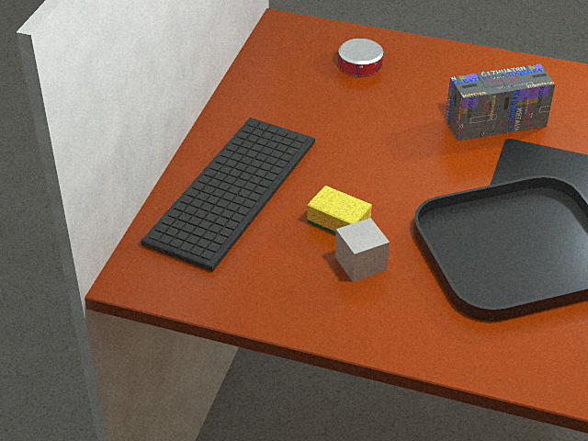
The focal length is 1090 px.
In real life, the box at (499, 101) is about 18 cm long.
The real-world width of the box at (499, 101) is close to 11 cm.
